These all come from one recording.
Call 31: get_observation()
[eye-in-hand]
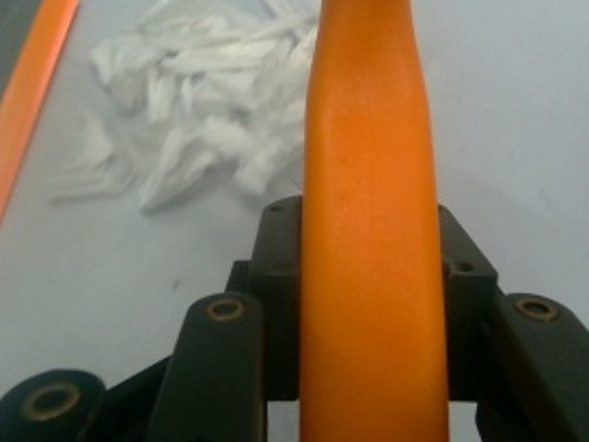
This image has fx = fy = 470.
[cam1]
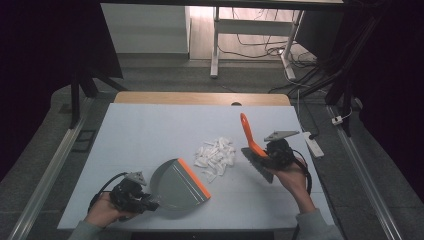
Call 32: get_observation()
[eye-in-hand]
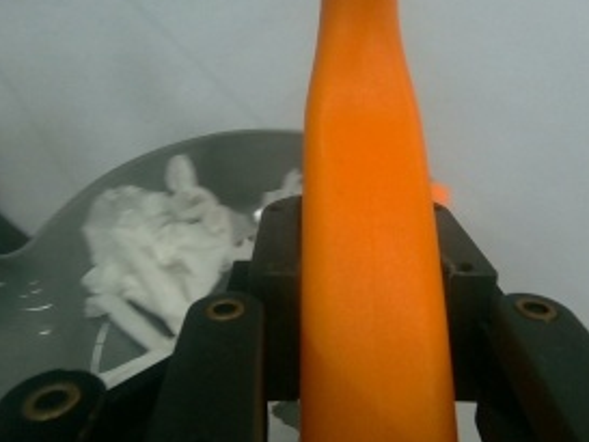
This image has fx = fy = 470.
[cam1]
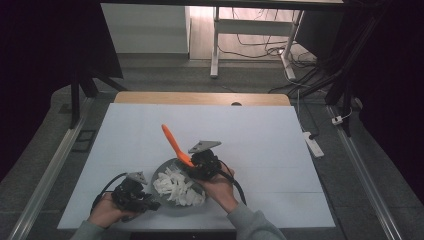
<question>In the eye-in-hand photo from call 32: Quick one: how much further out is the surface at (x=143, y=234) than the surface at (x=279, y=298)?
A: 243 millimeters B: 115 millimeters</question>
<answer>B</answer>
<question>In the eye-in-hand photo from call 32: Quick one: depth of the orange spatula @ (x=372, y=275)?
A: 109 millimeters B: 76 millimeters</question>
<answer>B</answer>
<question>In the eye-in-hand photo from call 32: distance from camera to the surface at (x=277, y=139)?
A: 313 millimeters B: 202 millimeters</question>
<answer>B</answer>
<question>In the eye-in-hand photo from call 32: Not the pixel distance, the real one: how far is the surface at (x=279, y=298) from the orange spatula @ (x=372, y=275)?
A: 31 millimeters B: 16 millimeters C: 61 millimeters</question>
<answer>B</answer>
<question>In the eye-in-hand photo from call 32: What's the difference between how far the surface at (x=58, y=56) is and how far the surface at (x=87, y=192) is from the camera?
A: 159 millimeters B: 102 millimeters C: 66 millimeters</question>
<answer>B</answer>
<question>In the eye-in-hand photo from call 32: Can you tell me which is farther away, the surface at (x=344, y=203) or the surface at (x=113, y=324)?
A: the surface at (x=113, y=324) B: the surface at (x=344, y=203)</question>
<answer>A</answer>
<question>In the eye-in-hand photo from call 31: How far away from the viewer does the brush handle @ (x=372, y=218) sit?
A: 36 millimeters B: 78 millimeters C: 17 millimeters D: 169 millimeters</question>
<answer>B</answer>
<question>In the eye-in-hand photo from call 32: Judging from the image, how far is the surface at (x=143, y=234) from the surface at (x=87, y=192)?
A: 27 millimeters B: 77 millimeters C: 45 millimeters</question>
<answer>A</answer>
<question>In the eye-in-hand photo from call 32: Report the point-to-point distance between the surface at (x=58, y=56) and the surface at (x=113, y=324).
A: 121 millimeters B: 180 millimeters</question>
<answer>B</answer>
